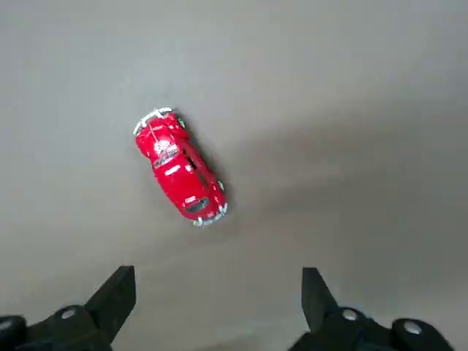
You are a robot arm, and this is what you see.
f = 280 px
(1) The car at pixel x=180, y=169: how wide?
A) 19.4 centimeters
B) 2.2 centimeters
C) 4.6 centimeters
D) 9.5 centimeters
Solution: C) 4.6 centimeters
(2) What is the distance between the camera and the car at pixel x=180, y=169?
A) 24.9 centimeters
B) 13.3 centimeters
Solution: A) 24.9 centimeters
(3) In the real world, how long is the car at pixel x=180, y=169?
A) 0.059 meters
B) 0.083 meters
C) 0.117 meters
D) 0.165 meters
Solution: C) 0.117 meters
